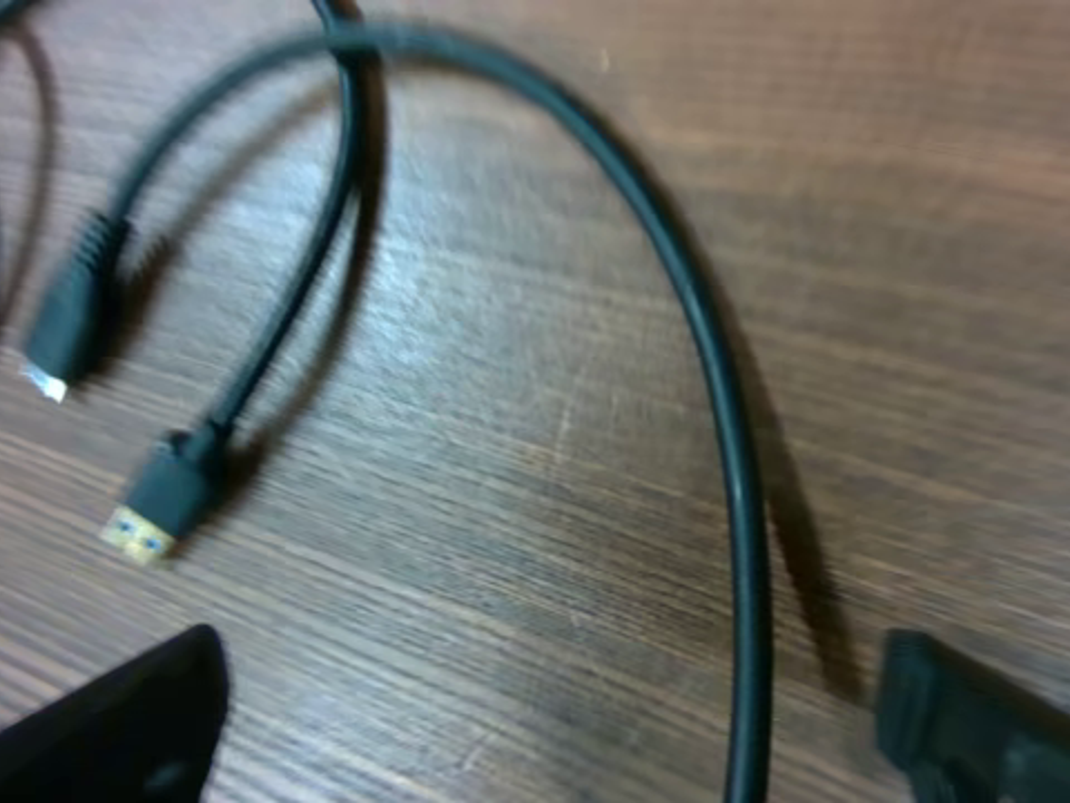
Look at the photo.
Tell me the actual length of the black connector seen at (72,331). Answer in a sentence.
Answer:
The true length of the black connector seen at (72,331), not its pixel size, is 4.3 centimeters.
what depth is the black connector seen at (72,331) at
Answer in a sentence.
Answer:
The black connector seen at (72,331) appears at a camera distance of 15.9 centimeters.
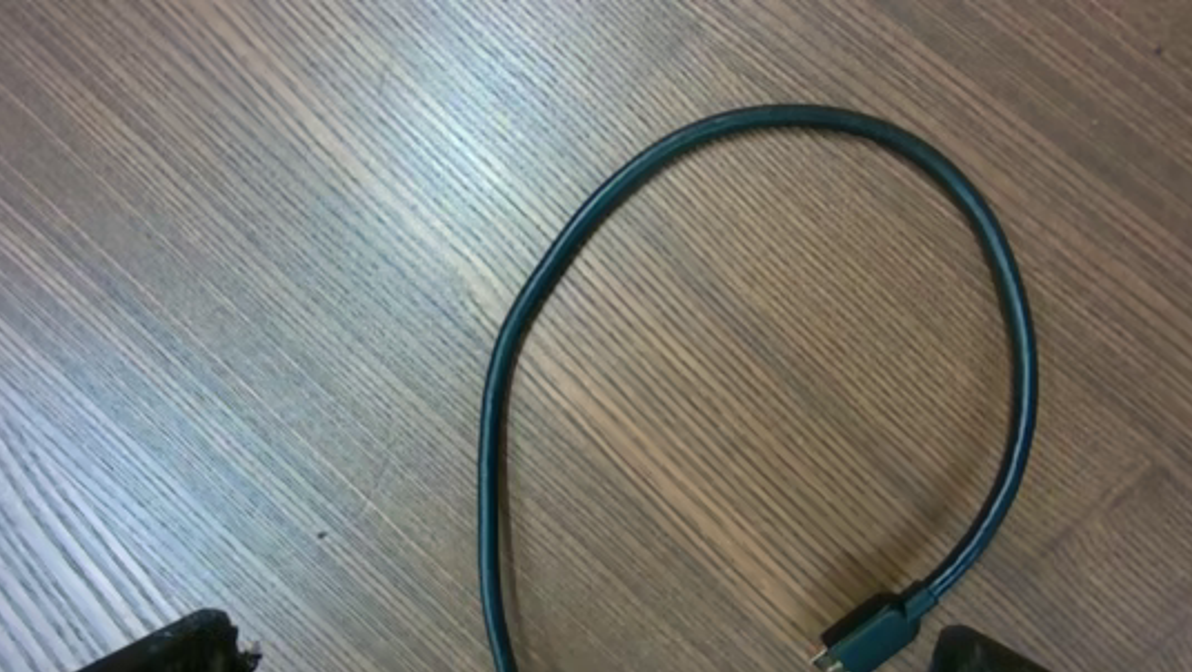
what depth is the black connector seen at (875,630) at
Answer in a sentence.
Answer:
The black connector seen at (875,630) appears at a camera distance of 18.5 centimeters.
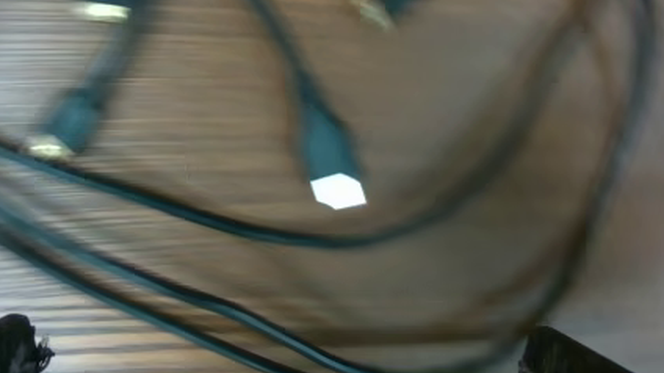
what depth is the black connector seen at (60,141) at
Answer in a sentence.
Answer:
The black connector seen at (60,141) appears at a camera distance of 17.9 centimeters.
